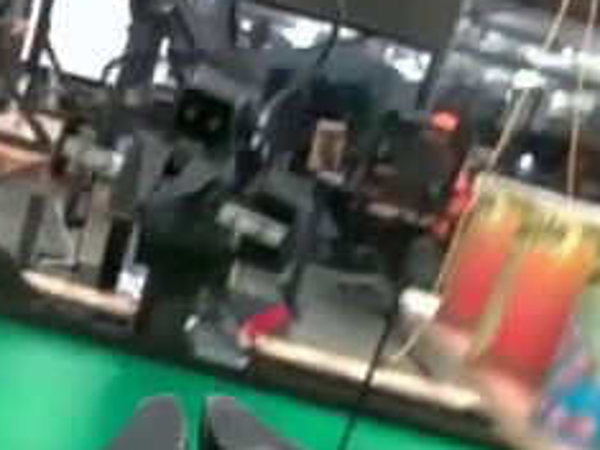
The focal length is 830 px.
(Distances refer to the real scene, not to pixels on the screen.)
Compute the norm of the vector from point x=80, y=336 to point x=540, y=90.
3.385m.
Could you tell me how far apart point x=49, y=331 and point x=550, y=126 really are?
3.441m.
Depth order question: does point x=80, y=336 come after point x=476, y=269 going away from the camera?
Yes.
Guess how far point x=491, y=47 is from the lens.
3.725m.
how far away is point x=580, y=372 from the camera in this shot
0.420m.
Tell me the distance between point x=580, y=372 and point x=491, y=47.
3.457m.
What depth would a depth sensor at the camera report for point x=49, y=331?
0.697m.
